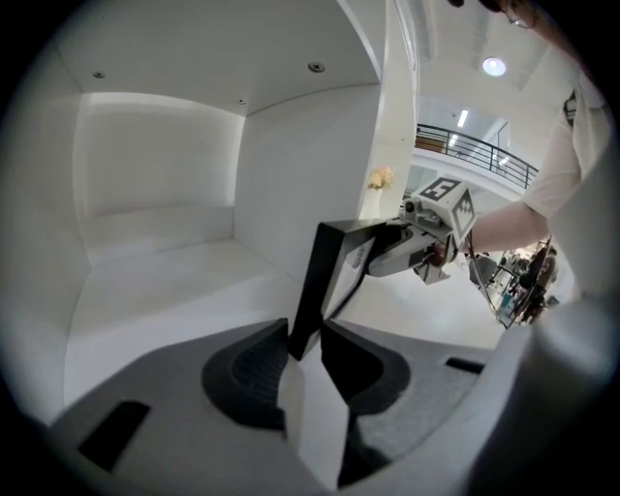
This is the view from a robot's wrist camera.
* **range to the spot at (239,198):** 24.1 centimeters
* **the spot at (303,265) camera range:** 18.0 centimeters
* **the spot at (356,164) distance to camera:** 12.1 centimeters
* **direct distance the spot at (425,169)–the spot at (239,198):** 491.0 centimeters
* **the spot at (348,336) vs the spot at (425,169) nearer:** the spot at (348,336)
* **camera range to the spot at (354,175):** 12.5 centimeters
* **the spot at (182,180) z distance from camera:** 19.9 centimeters
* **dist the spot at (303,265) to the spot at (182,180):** 26.1 centimeters
